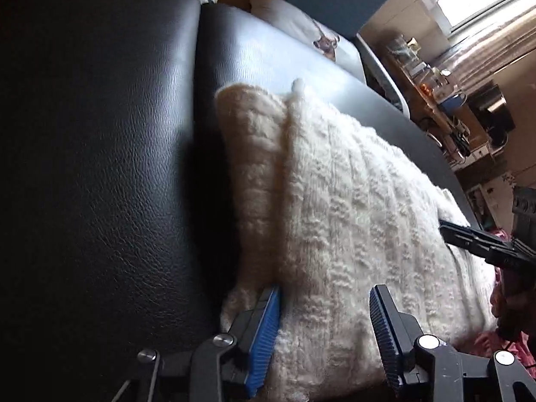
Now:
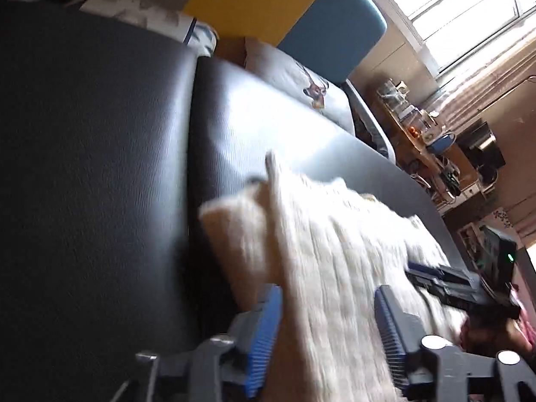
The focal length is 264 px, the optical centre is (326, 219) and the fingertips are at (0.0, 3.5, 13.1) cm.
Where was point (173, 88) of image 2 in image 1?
[177, 30]
